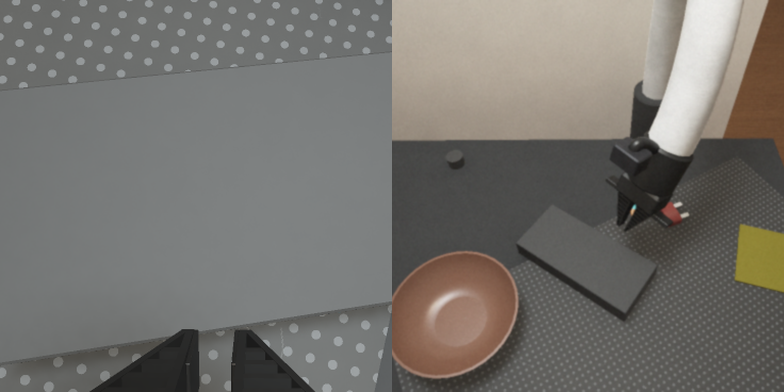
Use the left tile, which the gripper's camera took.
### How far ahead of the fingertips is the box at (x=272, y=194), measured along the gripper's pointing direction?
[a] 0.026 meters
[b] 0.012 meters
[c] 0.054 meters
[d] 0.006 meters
[c] 0.054 meters

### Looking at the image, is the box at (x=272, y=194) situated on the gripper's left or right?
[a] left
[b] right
[b] right

